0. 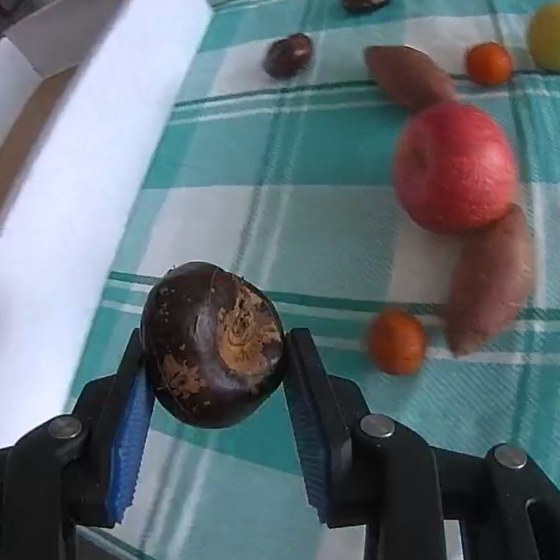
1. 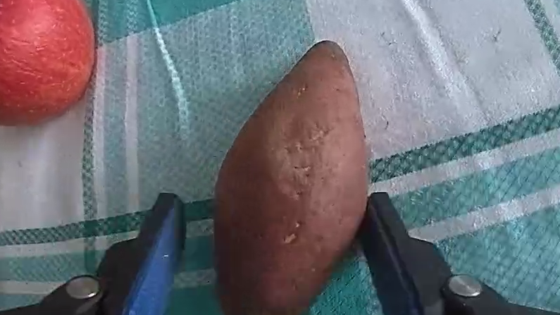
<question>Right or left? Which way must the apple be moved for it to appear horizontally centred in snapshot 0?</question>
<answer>left</answer>
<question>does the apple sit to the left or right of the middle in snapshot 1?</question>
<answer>left</answer>
